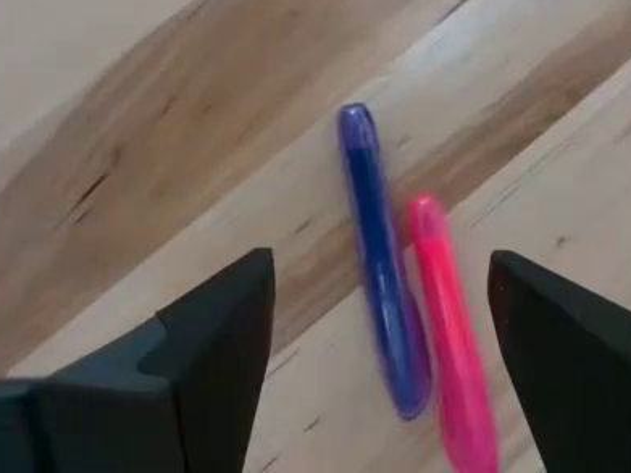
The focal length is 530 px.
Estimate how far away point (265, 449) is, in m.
0.150
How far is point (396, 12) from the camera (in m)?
0.142
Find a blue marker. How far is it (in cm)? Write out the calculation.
Location: (392, 304)
Opposite edges: (347, 105), (417, 413)
Apparent span = sqrt((417 - 347)^2 + (413 - 105)^2) = 316 px
True span ≈ 9.1 cm
Distance from the camera = focal length * true span / apparent span = 530 * 9.1 / 316 = 15.3 cm
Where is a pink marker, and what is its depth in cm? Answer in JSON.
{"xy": [467, 418], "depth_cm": 15.2}
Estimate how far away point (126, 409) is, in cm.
4.5
